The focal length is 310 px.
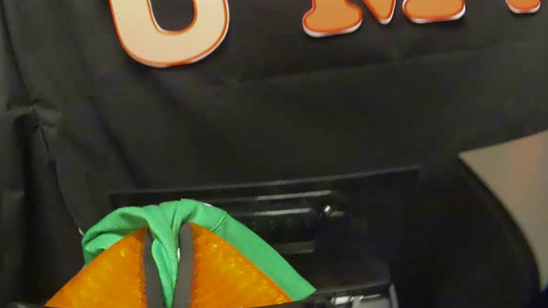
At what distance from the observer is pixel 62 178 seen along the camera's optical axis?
685mm

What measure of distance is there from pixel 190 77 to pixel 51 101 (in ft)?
1.255

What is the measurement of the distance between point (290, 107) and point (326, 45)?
0.553 feet

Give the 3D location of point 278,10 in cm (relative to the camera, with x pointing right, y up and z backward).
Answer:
(2.7, 33.3, -58.2)

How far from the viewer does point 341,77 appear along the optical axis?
633mm

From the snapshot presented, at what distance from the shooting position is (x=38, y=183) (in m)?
0.631

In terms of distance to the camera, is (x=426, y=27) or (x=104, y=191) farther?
(x=104, y=191)

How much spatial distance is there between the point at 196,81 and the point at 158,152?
0.785 feet

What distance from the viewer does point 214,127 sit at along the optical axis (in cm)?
70.8

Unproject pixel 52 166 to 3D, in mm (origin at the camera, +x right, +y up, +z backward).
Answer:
(-568, -67, -669)

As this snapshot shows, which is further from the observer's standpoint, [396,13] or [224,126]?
[224,126]

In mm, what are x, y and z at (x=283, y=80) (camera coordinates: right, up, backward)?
(24, 175, -646)

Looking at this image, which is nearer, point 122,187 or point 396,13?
point 396,13

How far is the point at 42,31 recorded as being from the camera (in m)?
0.573

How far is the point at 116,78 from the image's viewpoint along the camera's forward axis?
0.677m

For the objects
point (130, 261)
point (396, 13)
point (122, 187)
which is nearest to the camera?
point (130, 261)

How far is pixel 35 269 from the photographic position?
601mm

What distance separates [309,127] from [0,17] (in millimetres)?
847

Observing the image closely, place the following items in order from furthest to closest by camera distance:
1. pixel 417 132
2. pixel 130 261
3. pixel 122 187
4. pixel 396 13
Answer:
1. pixel 122 187
2. pixel 417 132
3. pixel 396 13
4. pixel 130 261

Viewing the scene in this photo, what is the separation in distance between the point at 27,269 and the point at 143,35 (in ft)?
2.527

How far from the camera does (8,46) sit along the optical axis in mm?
522

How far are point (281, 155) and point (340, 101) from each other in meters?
0.191

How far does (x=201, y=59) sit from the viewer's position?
2.101ft
